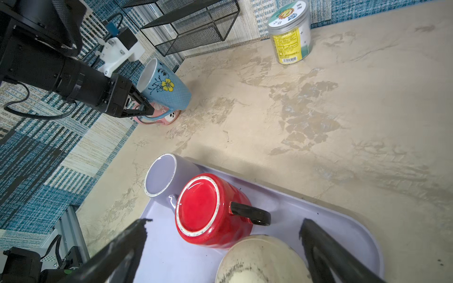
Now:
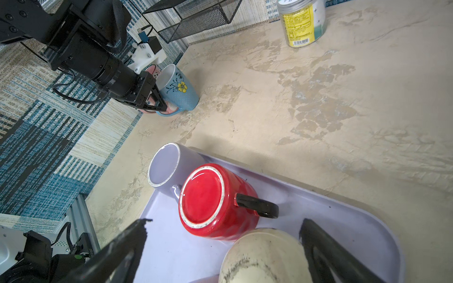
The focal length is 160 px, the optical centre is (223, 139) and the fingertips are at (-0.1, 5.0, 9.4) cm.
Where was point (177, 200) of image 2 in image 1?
[173, 210]
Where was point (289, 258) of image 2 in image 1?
[280, 262]
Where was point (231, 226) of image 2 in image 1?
[226, 233]
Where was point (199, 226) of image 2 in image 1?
[196, 234]
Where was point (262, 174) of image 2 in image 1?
[255, 183]
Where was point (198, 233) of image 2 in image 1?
[194, 241]
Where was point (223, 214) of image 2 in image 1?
[218, 222]
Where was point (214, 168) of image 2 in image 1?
[209, 177]
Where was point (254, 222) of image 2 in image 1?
[248, 230]
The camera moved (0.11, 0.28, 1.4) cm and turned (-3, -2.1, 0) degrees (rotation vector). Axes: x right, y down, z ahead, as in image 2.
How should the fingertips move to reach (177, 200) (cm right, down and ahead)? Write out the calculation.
Same point in image 1: (173, 210)
Lens distortion: small
Corrected for the turn = (173, 210) rotated by (3, 2.1, 0) degrees = (180, 200)
Shift in x = 180 − 177 = 3 px, too small to triangulate
Estimated depth ≈ 24.7 cm
Right of the camera ≈ -7.2 cm
Down from the camera ≈ 8.9 cm
Offset = (right, down, depth) − fingertips = (-7.2, 8.9, 24.7) − (-0.1, 5.0, 9.4) = (-7.1, 3.9, 15.3) cm
Between the fingers? no
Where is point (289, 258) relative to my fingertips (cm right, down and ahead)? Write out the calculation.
Same point in image 1: (280, 262)
Lens distortion: small
Corrected for the turn = (280, 262) rotated by (3, 2.1, 0) degrees = (284, 251)
Shift in y = 251 − 258 = -7 px, too small to triangulate
Estimated depth ≈ 12.9 cm
Right of the camera ≈ 5.3 cm
Down from the camera ≈ 9.1 cm
Offset = (right, down, depth) − fingertips = (5.3, 9.1, 12.9) − (-0.1, 5.0, 9.4) = (5.4, 4.1, 3.5) cm
Between the fingers? no
